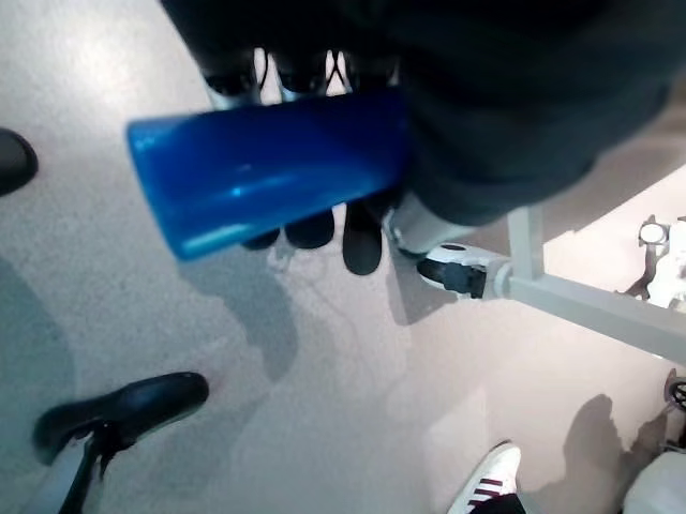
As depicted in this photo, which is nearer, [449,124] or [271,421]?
[449,124]

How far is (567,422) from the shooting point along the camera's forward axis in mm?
1062

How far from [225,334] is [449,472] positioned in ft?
2.269

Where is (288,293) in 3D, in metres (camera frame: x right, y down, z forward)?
(-0.096, 0.029, 0.528)

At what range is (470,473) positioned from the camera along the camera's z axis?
0.886 meters

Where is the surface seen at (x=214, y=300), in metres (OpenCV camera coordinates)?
(-0.191, 0.035, 0.478)

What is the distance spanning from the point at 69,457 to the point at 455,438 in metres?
0.748

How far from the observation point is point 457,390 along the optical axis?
0.771 metres

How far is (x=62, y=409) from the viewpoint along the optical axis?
422 mm

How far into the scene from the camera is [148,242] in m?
0.421

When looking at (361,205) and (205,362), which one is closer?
(361,205)

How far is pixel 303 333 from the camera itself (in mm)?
558

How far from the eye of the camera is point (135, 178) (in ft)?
1.310

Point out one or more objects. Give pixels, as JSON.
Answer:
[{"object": "blue grip", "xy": [269, 170]}]

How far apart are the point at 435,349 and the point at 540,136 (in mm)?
688

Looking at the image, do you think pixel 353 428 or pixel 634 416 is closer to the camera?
pixel 353 428

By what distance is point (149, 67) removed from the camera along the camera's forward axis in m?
0.378

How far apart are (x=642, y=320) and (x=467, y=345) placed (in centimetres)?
41.7
